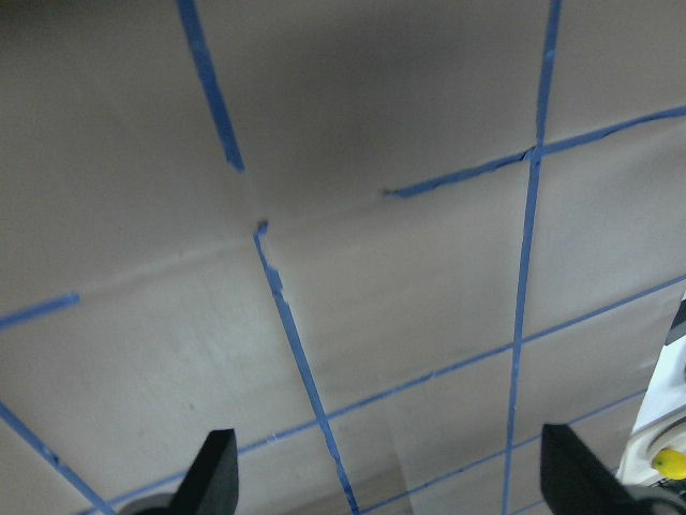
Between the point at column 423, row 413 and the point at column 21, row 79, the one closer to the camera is the point at column 21, row 79.
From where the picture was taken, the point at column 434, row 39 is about 33.6 cm away.
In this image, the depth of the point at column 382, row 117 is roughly 35.1 cm.
